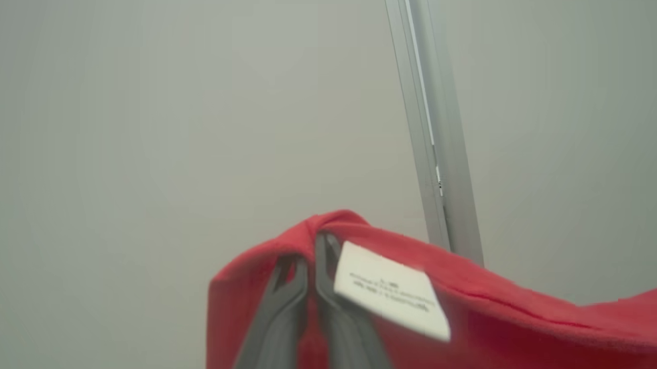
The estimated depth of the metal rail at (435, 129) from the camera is 426 millimeters.
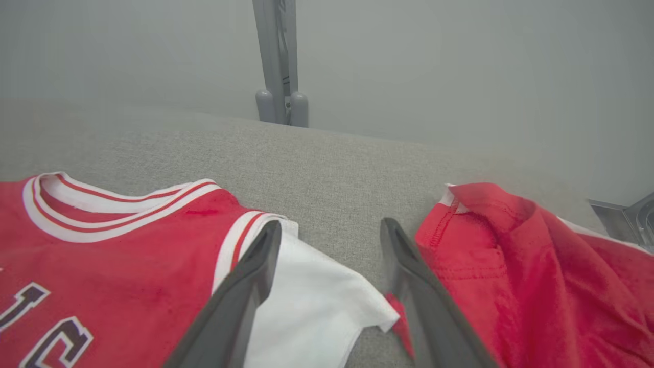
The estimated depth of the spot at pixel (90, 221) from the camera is 201 millimeters.
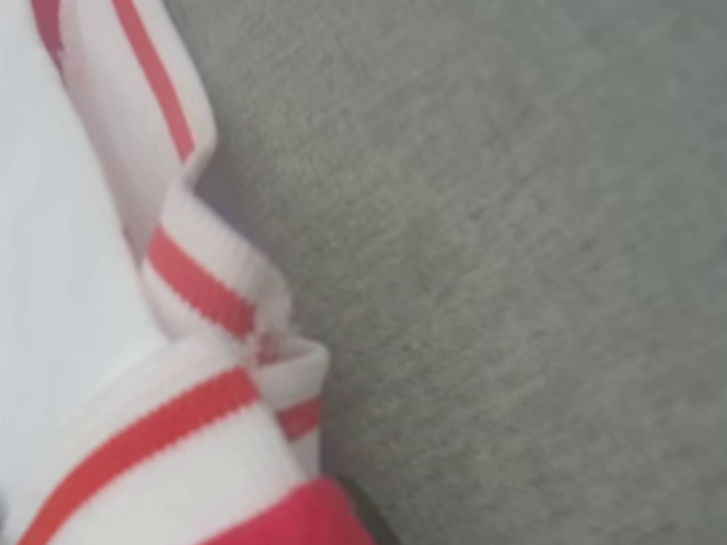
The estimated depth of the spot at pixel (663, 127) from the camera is 93 millimeters.
